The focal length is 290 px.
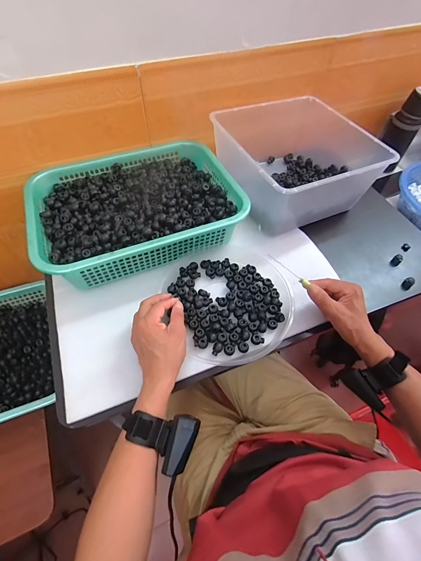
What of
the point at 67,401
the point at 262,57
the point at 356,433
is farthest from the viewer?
the point at 262,57

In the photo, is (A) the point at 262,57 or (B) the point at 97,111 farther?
(A) the point at 262,57

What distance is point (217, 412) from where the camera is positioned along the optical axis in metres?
0.615

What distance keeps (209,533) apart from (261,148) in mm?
867

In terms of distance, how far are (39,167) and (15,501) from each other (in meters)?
0.644

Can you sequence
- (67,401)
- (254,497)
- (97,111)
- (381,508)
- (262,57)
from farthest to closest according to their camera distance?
(262,57) → (97,111) → (67,401) → (254,497) → (381,508)

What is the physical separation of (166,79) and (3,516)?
0.868 meters

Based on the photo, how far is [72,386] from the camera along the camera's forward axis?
1.449ft

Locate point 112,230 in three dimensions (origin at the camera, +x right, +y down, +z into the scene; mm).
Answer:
(-172, -87, 509)

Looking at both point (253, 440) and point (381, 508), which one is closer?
point (381, 508)

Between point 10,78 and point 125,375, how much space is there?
52.5cm

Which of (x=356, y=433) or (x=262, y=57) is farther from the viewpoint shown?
(x=262, y=57)

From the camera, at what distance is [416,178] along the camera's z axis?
0.927 meters

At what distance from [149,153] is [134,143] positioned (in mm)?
37

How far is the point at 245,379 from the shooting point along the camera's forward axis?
57.9 centimetres

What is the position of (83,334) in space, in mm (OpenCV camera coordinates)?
(-212, 90, 485)

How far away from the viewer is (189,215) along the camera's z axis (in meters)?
0.543

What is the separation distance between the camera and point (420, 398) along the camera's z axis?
1.370ft

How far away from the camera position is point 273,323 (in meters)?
0.498

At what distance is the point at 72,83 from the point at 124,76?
0.092m

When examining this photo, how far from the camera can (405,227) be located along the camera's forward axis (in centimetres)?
66.4

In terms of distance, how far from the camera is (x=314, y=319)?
1.669 feet

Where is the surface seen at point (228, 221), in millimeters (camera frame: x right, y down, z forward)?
(32, -104, 512)
